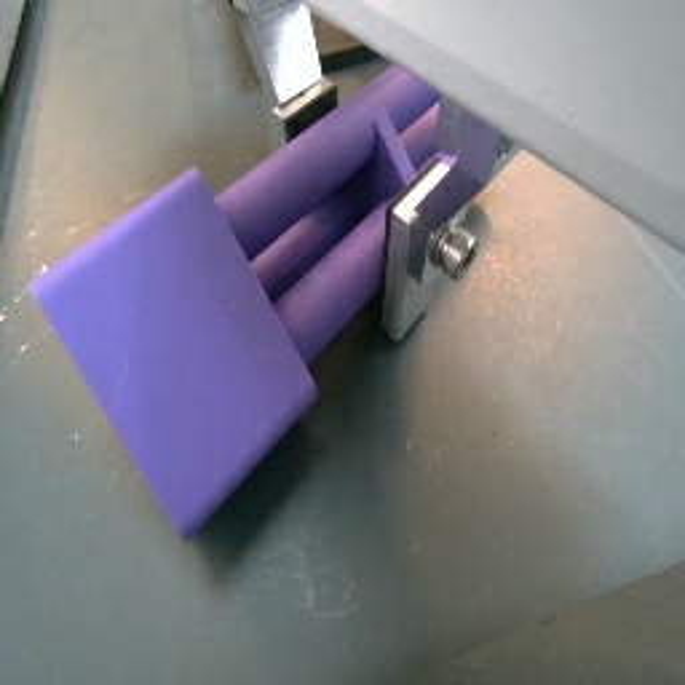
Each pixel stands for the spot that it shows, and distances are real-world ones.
distance between the point at <541, 416> and the point at <226, 520>: 9.6 cm.
the point at <148, 453> depth estimate: 9.7 cm.
range the point at <148, 453> to the point at <392, 143>: 10.4 cm.
d(the point at <587, 175>, the point at <496, 501>): 7.5 cm.
the point at <496, 501> depth: 11.5 cm.
